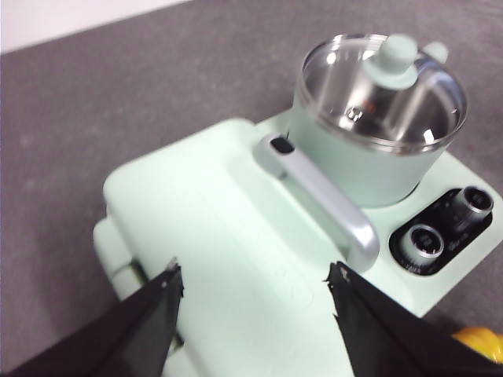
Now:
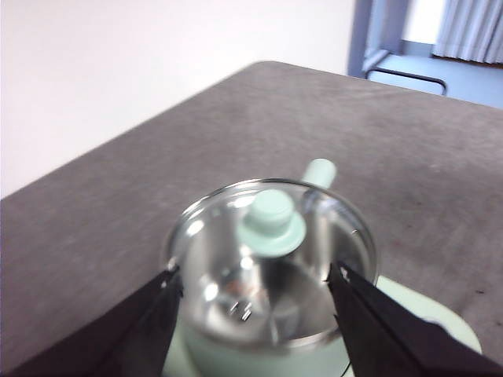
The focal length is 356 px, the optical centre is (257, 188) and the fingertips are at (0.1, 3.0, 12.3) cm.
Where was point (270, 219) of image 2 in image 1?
[397, 57]
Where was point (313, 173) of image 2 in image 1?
[432, 48]
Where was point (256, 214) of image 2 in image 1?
[387, 50]
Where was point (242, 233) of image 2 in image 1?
[367, 68]
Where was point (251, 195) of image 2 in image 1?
[377, 45]
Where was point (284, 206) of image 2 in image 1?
[412, 49]
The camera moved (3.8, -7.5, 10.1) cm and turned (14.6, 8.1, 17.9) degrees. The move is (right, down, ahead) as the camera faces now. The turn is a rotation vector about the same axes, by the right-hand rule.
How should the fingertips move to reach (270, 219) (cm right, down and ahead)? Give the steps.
In image 1: (397, 57)
Lens distortion: small
Without the rotation = (397, 57) rotated by (-14.6, -8.1, -17.9) degrees = (307, 130)
Disparity in y = 130 - 219 = -89 px
Pixels from centre = 130 - 188 = -58 px
Depth = (focal length * move down - pixels from centre * move ahead) / disparity = (356 * (-7.5) - (-58) * 10.1) / (-89) = (-2670 - (-585.8)) / (-89) = -2084.2 / (-89) = 23.4 cm
Right of the camera = (x - centre x) * depth / focal length = (270 - 257) * 23.4 / 356 = 0.9 cm
Down from the camera = (y - centre y) * depth / focal length = (219 - 188) * 23.4 / 356 = 2.0 cm
Offset = (right, down, depth) - fingertips = (0.9, 2.0, 23.4) - (0.1, 3.0, 12.3) = (0.8, -1.0, 11.1) cm
If I closed now, would that point be between the fingertips? no
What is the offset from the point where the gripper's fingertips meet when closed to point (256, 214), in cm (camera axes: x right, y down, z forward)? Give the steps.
In image 1: (387, 50)
Lens distortion: small
Without the rotation = (387, 50) rotated by (-14.6, -8.1, -17.9) degrees = (296, 126)
Disparity in y = 126 - 214 = -88 px
Pixels from centre = 126 - 188 = -62 px
Depth = (focal length * move down - pixels from centre * move ahead) / disparity = (356 * (-7.5) - (-62) * 10.1) / (-88) = (-2670 - (-626.2)) / (-88) = -2043.8 / (-88) = 23.2 cm
Right of the camera = (x - centre x) * depth / focal length = (256 - 257) * 23.2 / 356 = -0.1 cm
Down from the camera = (y - centre y) * depth / focal length = (214 - 188) * 23.2 / 356 = 1.7 cm
Offset = (right, down, depth) - fingertips = (-0.1, 1.7, 23.2) - (0.1, 3.0, 12.3) = (-0.2, -1.3, 10.9) cm
If I closed now, would that point be between the fingertips? no
